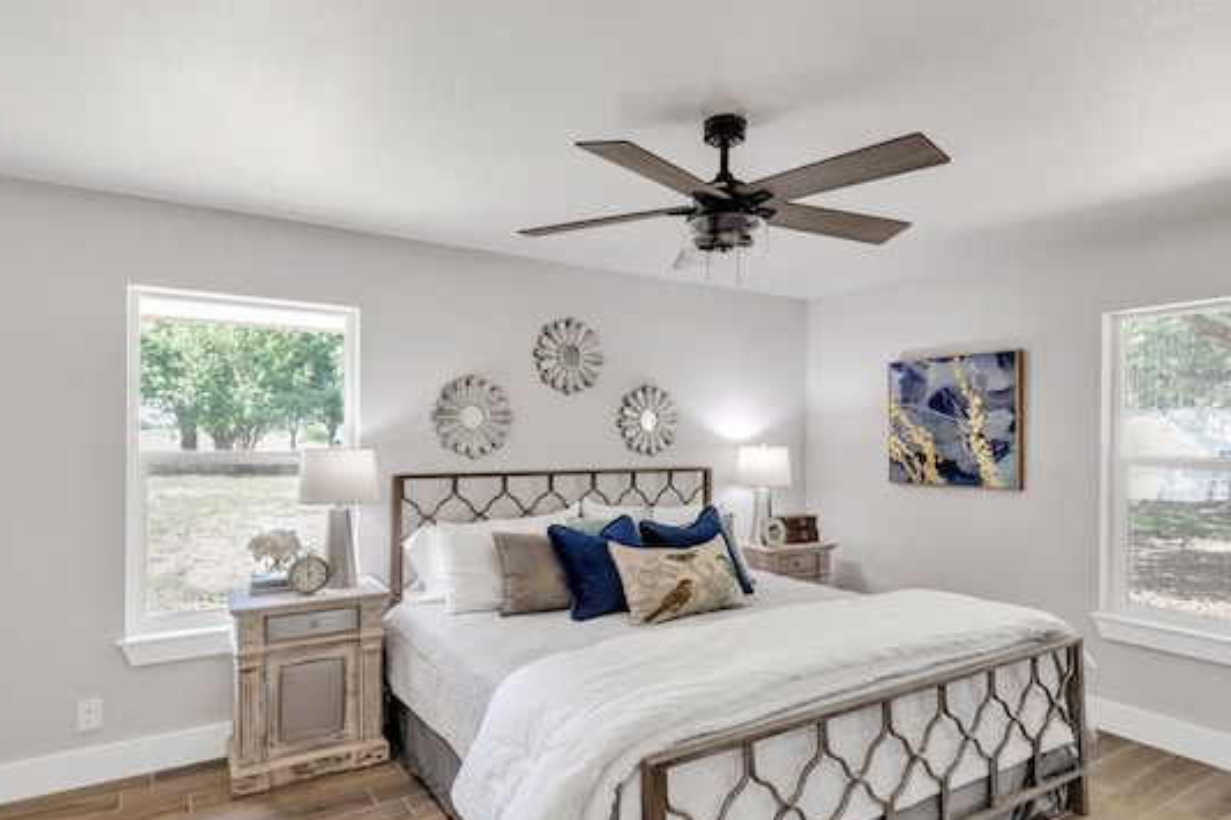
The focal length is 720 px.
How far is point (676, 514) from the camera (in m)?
3.90
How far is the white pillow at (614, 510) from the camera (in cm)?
381.8
